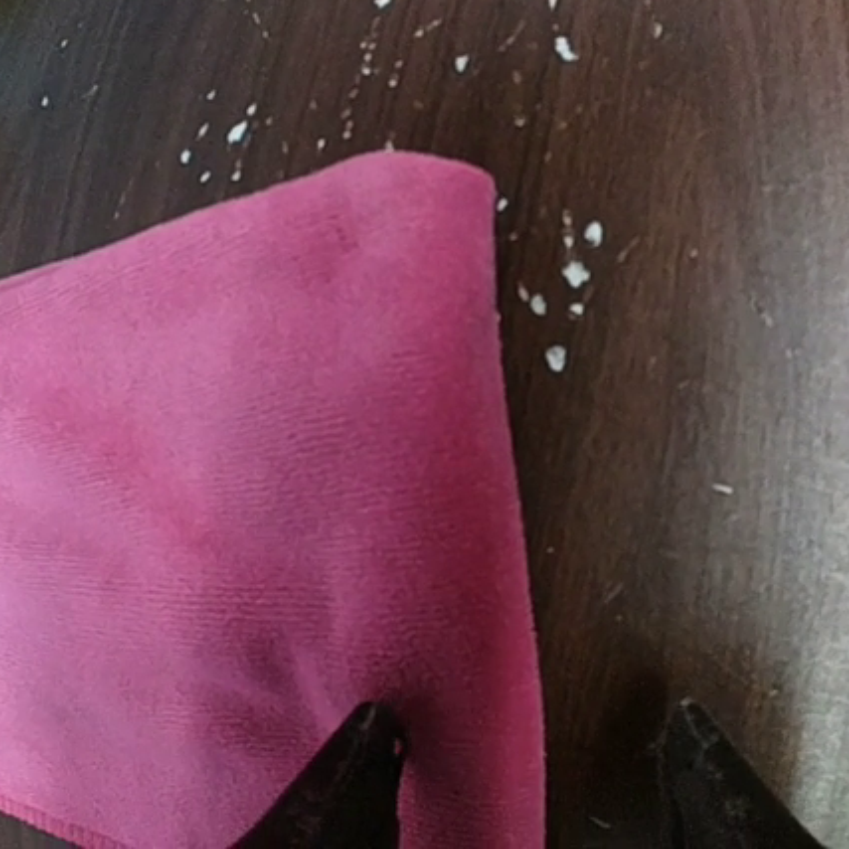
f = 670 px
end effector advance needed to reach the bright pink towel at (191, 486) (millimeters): 31
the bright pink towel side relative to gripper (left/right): left
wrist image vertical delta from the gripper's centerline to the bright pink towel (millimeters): up: 25
